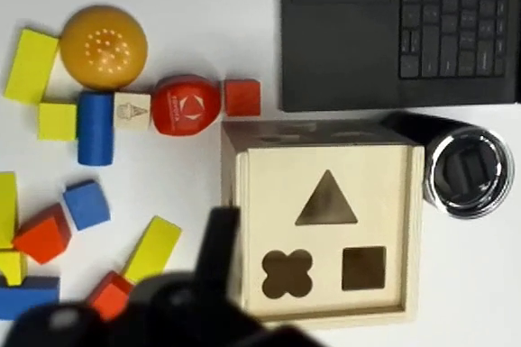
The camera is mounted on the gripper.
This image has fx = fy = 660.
Which side of the red apple, left or right from the camera's view, can a gripper come in from sideways with no risk of bumping the lid?
=> Left
Scanning upward from the bottom edge of the image, which of the red apple or the lid do you hit first?
=> The lid
Sweeping upward from the bottom border of the picture, would the red apple be reached after the lid?
=> Yes
If I put my fingers on the right side of the red apple, from the camera's view, are they between the red apple and the lid?
=> Yes
